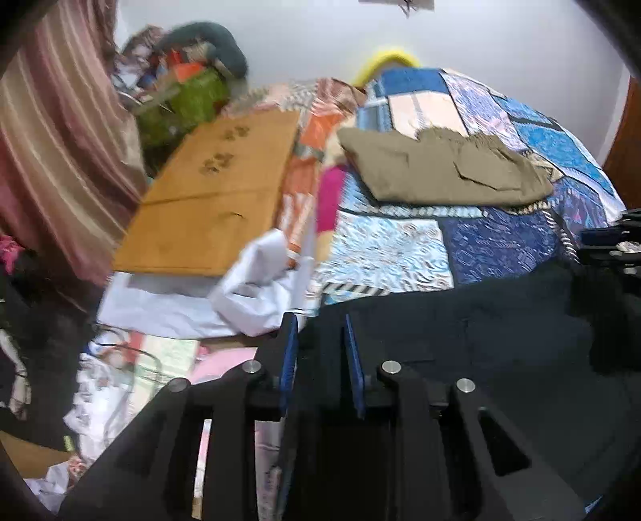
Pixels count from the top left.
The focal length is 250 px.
I'm trying to figure out how much farther back the point at (x=133, y=166) is than the point at (x=374, y=321). Any idea? Reply in plain English.
by 32.9in
What's the as-the-crow-flies distance from the point at (x=508, y=272) to the point at (x=374, y=321)? Reply in plain English.
~6.9in
What distance separates the point at (x=408, y=396) from the camera? Reply in plain English.
Looks like 2.4in.
From the camera, how far is the point at (x=265, y=303)? Reply in plain English.
It's 11.5in away.
Please estimate how far the point at (x=133, y=166) lies from the point at (x=524, y=200). Reply in plain English.
The distance is about 62.0in.
